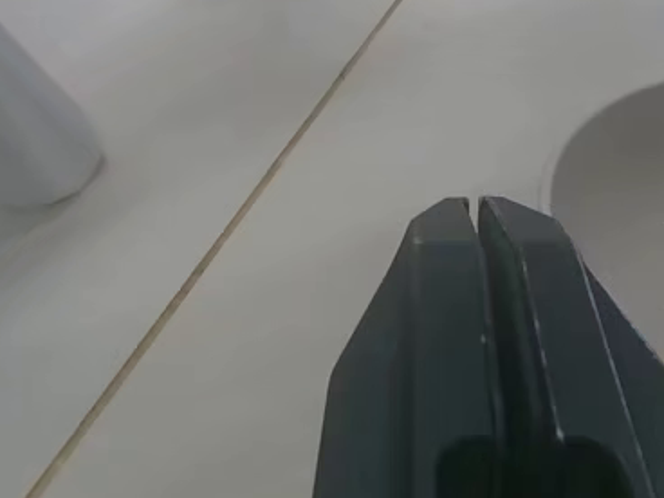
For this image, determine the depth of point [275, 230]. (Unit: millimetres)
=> 374
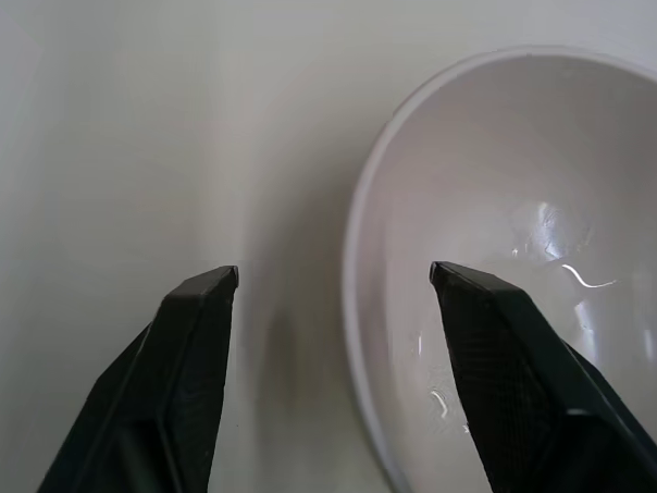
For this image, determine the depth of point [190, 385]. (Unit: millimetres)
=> 65
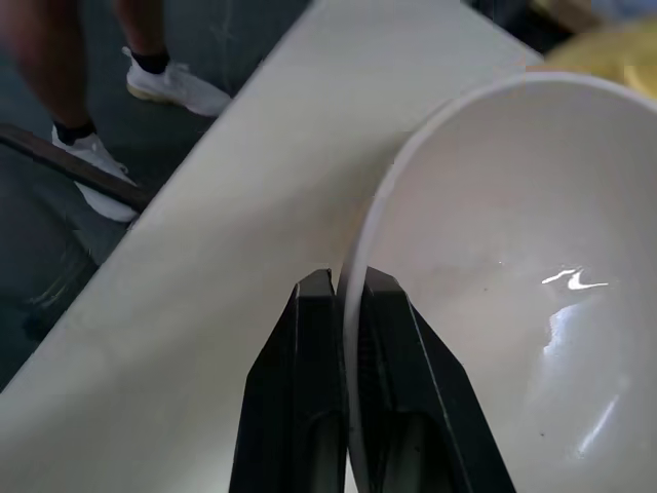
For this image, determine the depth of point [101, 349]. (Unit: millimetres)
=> 216
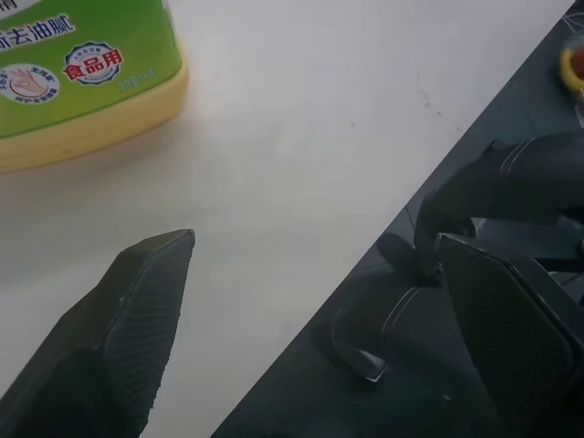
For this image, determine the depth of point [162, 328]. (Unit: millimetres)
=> 77
